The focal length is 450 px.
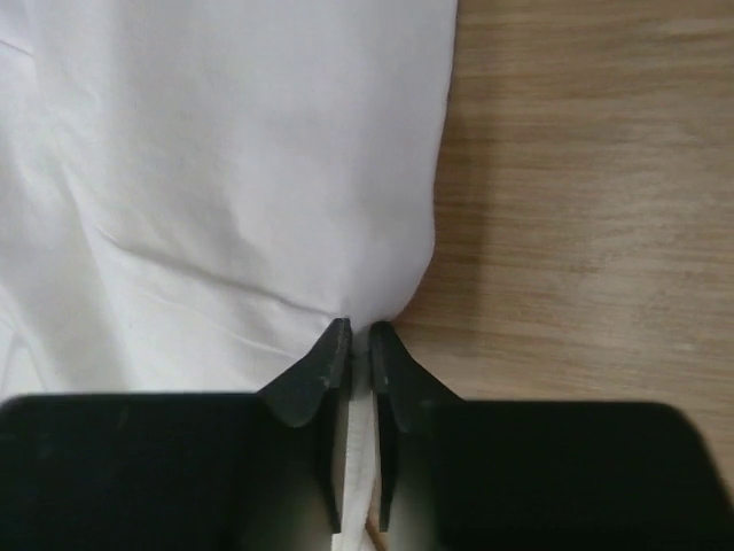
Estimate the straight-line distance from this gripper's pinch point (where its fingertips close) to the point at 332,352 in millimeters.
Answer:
41

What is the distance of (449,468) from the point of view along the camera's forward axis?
3.4 cm

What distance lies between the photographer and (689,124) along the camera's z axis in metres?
0.106

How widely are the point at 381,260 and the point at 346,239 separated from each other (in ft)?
0.040

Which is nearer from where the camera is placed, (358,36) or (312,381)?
(312,381)

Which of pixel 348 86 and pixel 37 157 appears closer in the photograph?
pixel 348 86

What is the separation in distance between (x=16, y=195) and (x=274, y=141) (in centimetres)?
11.4

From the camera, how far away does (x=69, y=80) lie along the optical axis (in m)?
0.144

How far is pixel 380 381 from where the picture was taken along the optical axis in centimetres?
9.9

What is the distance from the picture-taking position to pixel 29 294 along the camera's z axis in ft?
0.612

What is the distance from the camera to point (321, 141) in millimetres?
130

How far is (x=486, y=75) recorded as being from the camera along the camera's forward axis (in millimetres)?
114

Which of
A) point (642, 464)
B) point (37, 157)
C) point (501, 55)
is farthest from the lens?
point (37, 157)

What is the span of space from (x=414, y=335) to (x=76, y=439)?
0.122 metres

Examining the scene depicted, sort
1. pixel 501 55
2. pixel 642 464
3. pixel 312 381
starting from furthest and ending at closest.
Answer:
pixel 501 55 > pixel 312 381 > pixel 642 464

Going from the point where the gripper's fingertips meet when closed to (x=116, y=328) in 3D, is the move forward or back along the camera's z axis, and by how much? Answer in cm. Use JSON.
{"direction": "forward", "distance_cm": 3.7}

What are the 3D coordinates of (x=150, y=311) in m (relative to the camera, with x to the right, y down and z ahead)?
(-0.084, 0.014, 0.172)

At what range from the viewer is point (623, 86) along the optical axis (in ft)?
0.349

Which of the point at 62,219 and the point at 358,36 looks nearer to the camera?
the point at 358,36

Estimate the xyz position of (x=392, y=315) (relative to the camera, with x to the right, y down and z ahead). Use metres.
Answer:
(0.008, 0.013, 0.145)

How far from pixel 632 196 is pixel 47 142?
19.0cm

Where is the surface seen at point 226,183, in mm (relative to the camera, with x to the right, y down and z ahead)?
(-46, -29, 144)

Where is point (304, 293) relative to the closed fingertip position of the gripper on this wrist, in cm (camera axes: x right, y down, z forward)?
(-1.9, -1.2, 0.2)

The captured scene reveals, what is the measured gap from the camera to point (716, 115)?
0.340ft

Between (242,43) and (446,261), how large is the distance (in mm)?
85

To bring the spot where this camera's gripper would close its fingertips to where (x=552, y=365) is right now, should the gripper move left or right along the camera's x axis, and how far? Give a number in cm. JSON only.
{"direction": "right", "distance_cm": 6.0}

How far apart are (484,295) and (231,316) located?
89 millimetres
